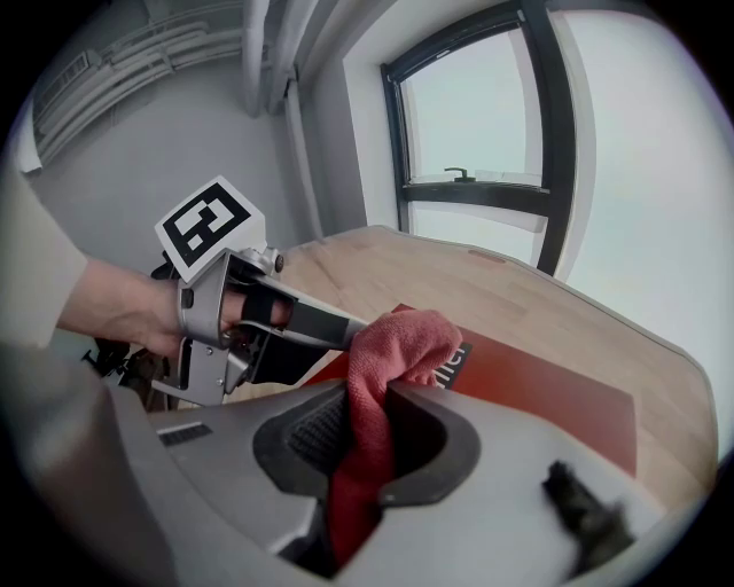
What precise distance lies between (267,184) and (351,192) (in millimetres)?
1113

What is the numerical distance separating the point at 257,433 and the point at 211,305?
0.08 m

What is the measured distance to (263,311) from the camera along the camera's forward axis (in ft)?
0.34

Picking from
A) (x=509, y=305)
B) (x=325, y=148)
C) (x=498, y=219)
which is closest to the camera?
(x=509, y=305)

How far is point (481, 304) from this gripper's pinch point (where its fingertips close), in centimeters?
25.6

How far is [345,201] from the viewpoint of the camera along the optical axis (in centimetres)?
119.2

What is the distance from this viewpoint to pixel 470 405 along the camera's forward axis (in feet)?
0.20

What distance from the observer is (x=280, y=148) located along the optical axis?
1.35m

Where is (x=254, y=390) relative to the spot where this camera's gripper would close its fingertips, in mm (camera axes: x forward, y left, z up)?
(78, 149, -76)

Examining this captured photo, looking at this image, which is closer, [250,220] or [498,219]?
[250,220]

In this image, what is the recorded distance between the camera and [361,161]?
0.86 metres

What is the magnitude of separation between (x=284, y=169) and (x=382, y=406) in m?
2.14

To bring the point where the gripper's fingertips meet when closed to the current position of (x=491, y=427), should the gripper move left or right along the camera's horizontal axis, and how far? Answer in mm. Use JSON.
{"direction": "right", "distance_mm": 49}

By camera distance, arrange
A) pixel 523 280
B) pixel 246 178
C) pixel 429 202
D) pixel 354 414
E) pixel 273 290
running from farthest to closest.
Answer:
pixel 246 178
pixel 429 202
pixel 523 280
pixel 273 290
pixel 354 414

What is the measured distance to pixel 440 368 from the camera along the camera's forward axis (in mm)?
121

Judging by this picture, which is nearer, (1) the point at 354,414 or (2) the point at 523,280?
(1) the point at 354,414

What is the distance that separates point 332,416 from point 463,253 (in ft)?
1.68

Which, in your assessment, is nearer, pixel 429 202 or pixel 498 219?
pixel 498 219

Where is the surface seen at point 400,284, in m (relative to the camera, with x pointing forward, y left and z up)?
(0.358, -0.060, 0.016)

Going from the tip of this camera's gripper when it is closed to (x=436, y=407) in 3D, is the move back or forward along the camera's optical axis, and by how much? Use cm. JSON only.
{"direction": "back", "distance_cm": 4.2}

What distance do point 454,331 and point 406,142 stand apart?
1234 mm

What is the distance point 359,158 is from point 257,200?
129.1cm

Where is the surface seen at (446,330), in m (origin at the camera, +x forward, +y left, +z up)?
(0.107, -0.049, -0.025)

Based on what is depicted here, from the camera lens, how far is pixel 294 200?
165.9 centimetres

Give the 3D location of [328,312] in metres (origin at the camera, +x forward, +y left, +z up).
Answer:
(0.115, 0.030, -0.013)

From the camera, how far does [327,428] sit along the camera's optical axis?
0.226 ft

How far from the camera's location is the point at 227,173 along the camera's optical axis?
1202 millimetres
